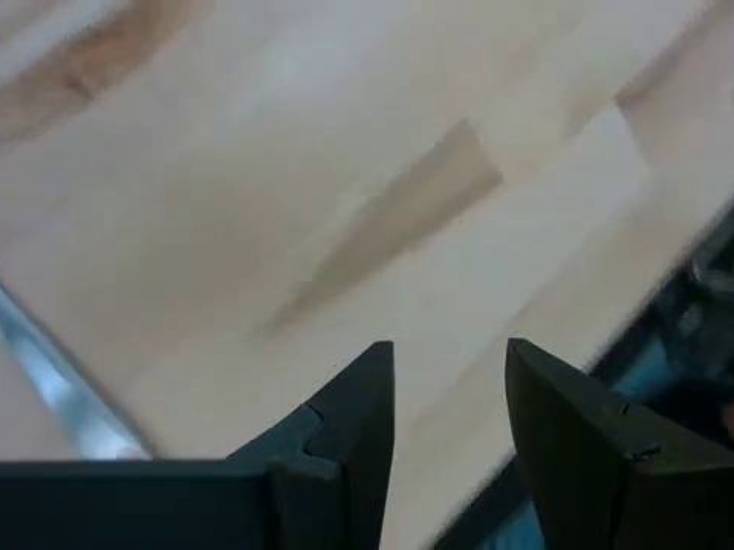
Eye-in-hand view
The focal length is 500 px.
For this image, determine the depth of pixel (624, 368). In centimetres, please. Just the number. 24.8
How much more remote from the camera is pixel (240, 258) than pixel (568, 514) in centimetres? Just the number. 11.6
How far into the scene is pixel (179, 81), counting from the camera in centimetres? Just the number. 17.3
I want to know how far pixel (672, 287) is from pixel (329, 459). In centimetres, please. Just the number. 26.2
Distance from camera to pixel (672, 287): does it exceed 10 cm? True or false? True.
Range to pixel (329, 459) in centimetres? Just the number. 5.9
